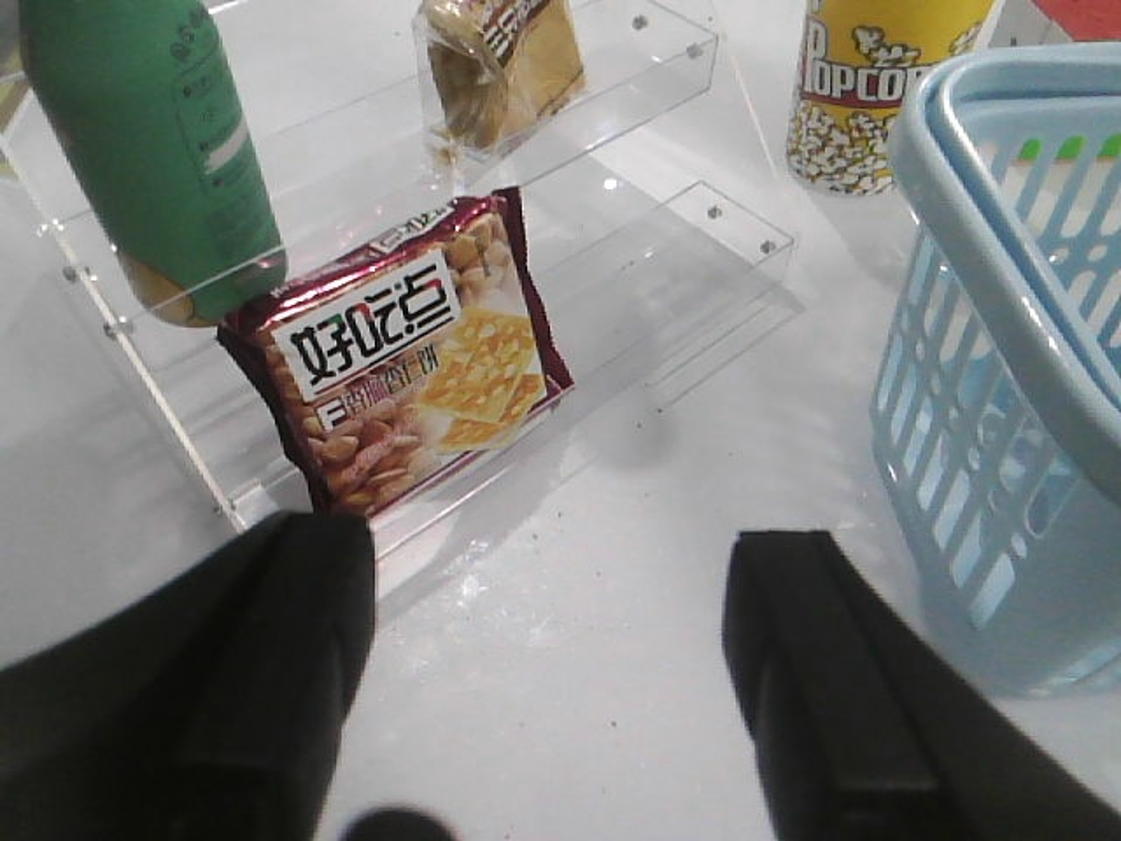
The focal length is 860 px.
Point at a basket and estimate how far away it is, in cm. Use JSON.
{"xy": [978, 118], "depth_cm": 35.3}
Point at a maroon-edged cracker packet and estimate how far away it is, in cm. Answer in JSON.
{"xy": [403, 360], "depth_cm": 37.3}
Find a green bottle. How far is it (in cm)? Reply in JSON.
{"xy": [130, 77], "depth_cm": 28.6}
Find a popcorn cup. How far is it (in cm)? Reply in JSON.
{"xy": [869, 51], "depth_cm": 50.5}
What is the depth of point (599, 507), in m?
0.42
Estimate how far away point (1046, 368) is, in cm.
24.6
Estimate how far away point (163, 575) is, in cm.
40.4
